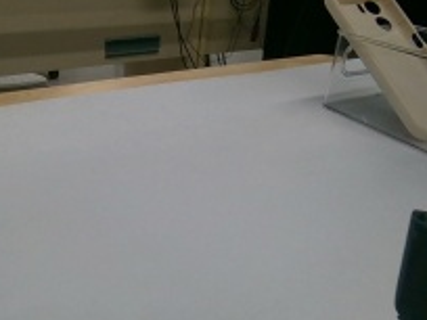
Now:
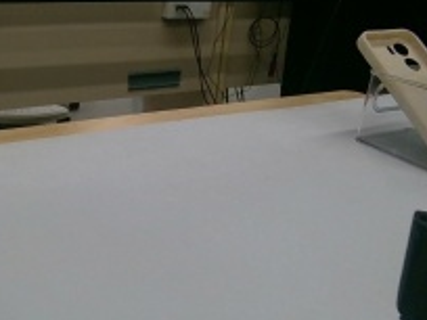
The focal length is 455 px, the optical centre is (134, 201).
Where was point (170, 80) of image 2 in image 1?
[149, 46]
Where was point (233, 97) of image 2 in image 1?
[214, 63]
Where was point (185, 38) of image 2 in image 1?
[163, 2]
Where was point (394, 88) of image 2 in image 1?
[362, 50]
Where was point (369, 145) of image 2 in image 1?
[336, 111]
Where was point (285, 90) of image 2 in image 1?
[267, 56]
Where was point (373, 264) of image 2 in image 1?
[324, 243]
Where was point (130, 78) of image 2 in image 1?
[108, 44]
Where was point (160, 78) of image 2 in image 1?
[138, 44]
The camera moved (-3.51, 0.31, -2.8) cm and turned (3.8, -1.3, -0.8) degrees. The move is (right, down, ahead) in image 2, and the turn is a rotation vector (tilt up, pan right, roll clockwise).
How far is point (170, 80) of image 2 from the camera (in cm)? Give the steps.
Match in image 1: (149, 46)
Lens distortion: small
Corrected for the turn = (149, 46) rotated by (-3.8, 1.3, 0.8) degrees = (161, 79)
Parallax in x = 161 - 170 = -9 px, too small to triangulate
Estimated depth ≈ 168.0 cm
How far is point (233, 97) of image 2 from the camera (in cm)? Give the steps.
Match in image 1: (214, 63)
Lens distortion: small
Corrected for the turn = (214, 63) rotated by (-3.8, 1.3, 0.8) degrees = (225, 96)
Parallax in x = 225 - 233 = -8 px, too small to triangulate
Estimated depth ≈ 182.1 cm
